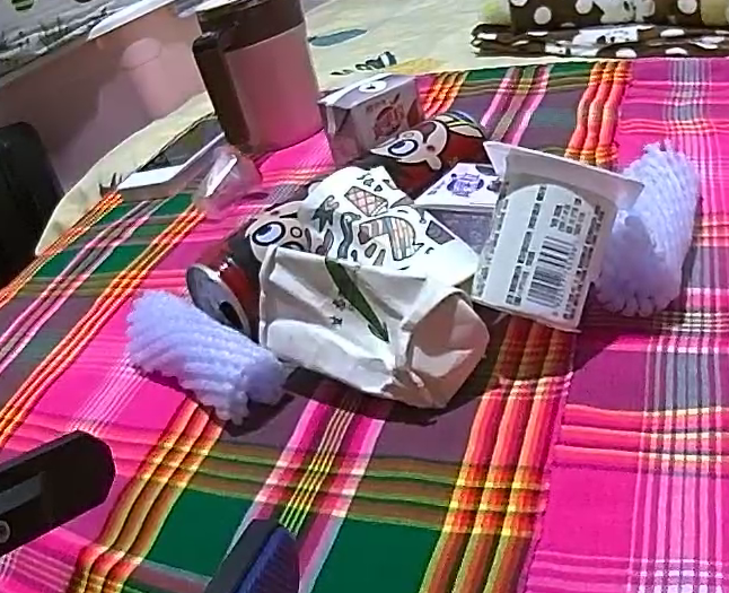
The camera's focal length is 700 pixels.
distance camera to the point at [20, 93] = 125 centimetres.
deeper object, the point at [552, 433] vs the point at [304, 331] = The point at [304, 331].
range to the point at [725, 447] = 21 centimetres.
nearest to cam (the point at [686, 219]|the point at [160, 123]) = The point at [686, 219].
the point at [218, 390] depth value = 29 centimetres.
3D dist the point at [552, 433] to the point at [304, 331] = 11 centimetres.
